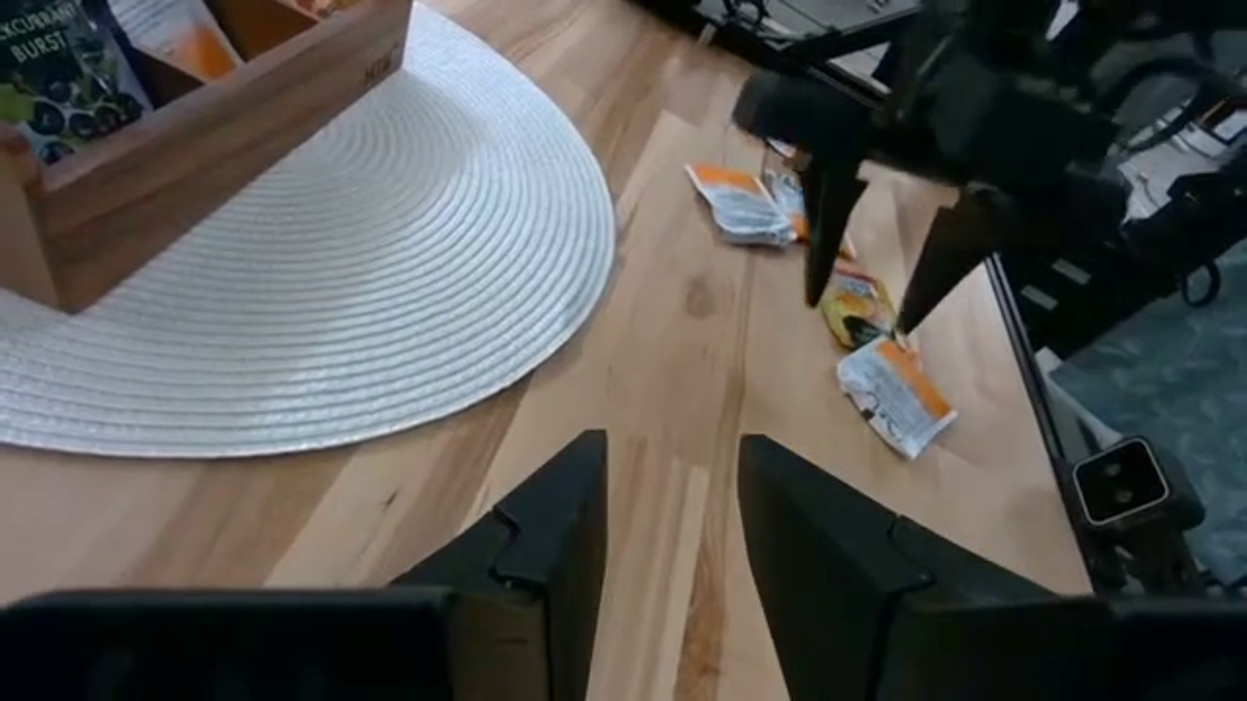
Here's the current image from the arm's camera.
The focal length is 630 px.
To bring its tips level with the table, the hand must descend 125 mm.
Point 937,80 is 149 mm above the table.
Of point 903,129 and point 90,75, point 903,129 is higher.
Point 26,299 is 0 mm above the table.
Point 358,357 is 0 mm above the table.
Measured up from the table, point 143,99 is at 39 mm.
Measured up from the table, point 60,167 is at 50 mm.
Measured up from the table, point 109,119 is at 41 mm.
